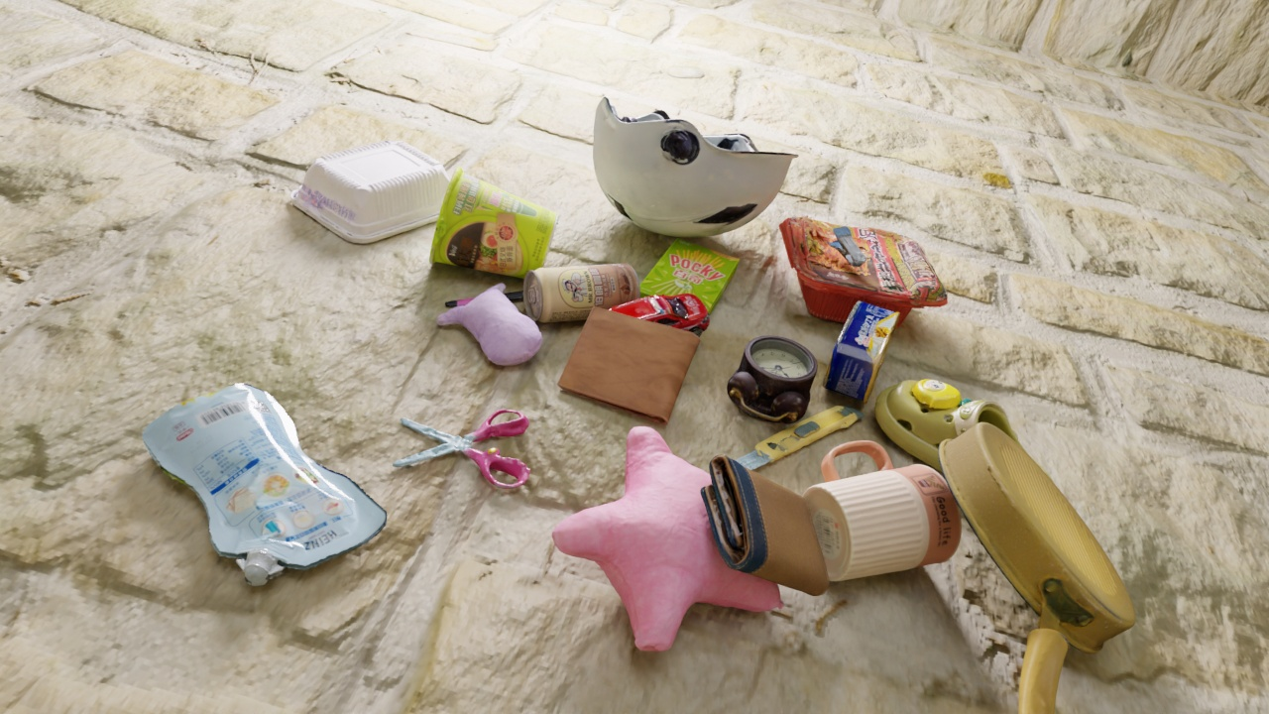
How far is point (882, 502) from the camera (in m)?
0.717
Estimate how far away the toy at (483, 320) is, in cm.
91.4
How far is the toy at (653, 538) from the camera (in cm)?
69.5
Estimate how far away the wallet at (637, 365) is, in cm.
89.3
